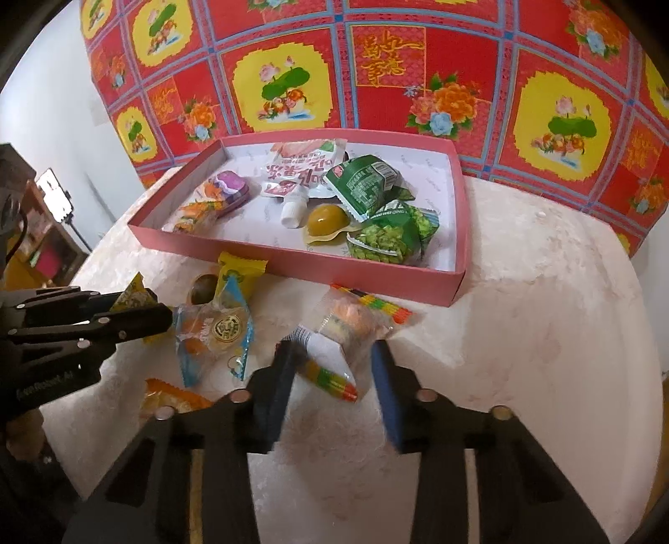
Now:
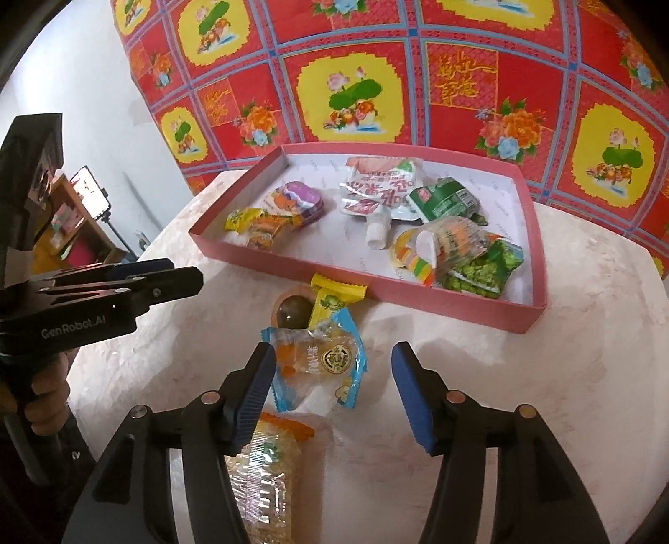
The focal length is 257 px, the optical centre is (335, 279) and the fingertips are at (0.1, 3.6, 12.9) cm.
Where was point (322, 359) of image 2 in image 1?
[213, 328]
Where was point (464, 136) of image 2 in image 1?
[393, 115]
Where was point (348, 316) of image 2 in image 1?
[238, 285]
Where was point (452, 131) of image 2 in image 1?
[380, 111]
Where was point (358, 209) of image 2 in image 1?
[277, 190]
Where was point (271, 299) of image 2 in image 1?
[190, 281]
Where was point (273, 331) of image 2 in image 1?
[183, 308]
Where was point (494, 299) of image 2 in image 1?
[398, 264]
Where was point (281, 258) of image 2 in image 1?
[198, 239]
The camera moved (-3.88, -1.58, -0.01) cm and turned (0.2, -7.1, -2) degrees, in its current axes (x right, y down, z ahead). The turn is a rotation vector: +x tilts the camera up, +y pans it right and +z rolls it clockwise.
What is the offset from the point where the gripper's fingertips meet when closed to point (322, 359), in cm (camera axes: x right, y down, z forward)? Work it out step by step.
Same point in image 1: (213, 328)
Lens distortion: too large to triangulate
Depth by eye: about 12.4 cm
Right of the camera = (x - centre x) * depth / focal length = (322 - 335) * 12.4 / 257 = -0.6 cm
Down from the camera = (y - centre y) * depth / focal length = (359 - 279) * 12.4 / 257 = 3.9 cm
Offset = (right, down, depth) - fingertips = (-0.6, 3.9, 12.4) - (0.1, 3.6, 12.9) = (-0.7, 0.3, -0.5) cm
Between the fingers? yes
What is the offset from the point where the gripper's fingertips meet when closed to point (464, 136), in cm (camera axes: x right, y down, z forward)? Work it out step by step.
Same point in image 1: (393, 115)
Lens distortion: too large to triangulate
Depth by eye: about 20.0 cm
Right of the camera: about 12.7 cm
Down from the camera: about -14.1 cm
Offset = (right, down, depth) - fingertips = (12.7, -14.1, 20.0) - (0.1, 3.6, 12.9) = (12.6, -17.7, 7.1) cm
Between the fingers? no
